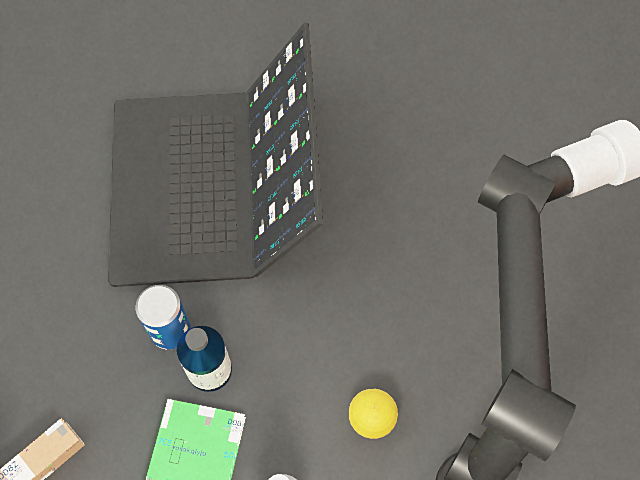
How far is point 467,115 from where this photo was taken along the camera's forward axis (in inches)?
61.99

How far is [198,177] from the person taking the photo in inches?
59.44

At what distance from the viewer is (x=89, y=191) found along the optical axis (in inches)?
59.60

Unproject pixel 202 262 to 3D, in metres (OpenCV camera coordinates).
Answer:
(-0.193, 0.037, 1.447)

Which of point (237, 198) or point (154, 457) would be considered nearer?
point (154, 457)

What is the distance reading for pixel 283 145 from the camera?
4.622ft

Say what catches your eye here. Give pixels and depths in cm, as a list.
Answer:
- laptop (216,178): 150.9 cm
- bottle (204,358): 125.5 cm

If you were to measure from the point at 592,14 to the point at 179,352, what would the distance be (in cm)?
100.8

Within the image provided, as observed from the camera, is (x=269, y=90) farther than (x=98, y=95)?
No

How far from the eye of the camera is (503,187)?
1150 mm

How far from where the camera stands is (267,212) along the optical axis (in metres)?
1.42

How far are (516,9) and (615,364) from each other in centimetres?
69.9

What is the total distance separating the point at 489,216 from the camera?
1.49 metres

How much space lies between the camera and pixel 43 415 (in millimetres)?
1357

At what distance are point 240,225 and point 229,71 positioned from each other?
31.8cm

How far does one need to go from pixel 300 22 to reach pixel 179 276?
0.55 m

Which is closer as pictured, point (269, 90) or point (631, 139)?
point (631, 139)

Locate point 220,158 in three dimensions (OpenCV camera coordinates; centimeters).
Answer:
(-17.2, -14.1, 152.5)
